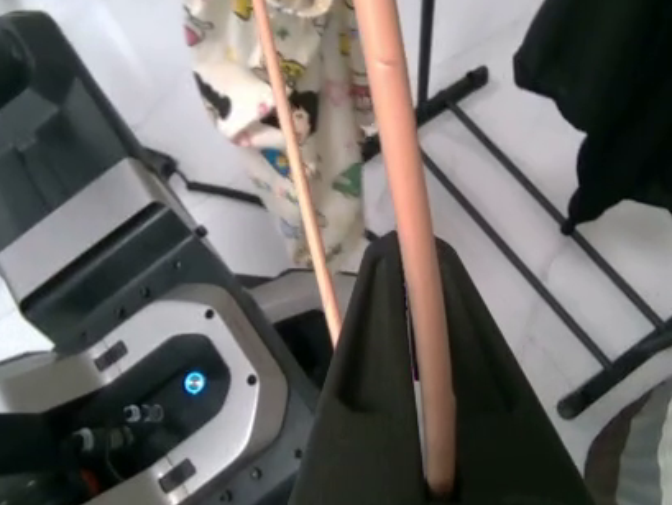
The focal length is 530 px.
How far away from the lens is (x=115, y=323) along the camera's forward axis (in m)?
0.413

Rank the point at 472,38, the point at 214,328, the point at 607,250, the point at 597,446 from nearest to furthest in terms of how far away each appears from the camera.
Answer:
the point at 214,328, the point at 597,446, the point at 607,250, the point at 472,38

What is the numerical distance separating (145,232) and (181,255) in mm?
32

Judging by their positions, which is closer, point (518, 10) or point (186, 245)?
point (186, 245)

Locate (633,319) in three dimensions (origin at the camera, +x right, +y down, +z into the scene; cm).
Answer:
(61.0, 13.9, 105.8)

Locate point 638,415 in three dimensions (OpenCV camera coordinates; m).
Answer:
(0.482, 0.260, 0.818)

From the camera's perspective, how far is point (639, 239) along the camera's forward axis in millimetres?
1116

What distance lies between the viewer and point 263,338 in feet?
1.300

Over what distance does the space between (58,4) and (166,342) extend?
150.3cm

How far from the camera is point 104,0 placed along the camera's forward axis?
59.13 inches

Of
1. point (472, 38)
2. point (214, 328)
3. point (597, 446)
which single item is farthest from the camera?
point (472, 38)

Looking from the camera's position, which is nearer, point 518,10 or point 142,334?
point 142,334

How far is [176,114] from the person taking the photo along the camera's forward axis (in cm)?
133.4

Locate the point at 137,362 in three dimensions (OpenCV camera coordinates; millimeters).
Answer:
(-141, 79, 383)

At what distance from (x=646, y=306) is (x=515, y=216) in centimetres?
32.5

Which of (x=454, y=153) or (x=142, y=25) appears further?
(x=142, y=25)

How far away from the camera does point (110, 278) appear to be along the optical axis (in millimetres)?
415

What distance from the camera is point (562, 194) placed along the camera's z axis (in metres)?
1.167

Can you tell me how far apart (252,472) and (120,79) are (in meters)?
1.288

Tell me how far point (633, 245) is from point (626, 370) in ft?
0.919

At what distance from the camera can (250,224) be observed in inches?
47.49

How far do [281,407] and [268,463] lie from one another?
0.129 feet

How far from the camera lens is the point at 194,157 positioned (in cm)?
128.5
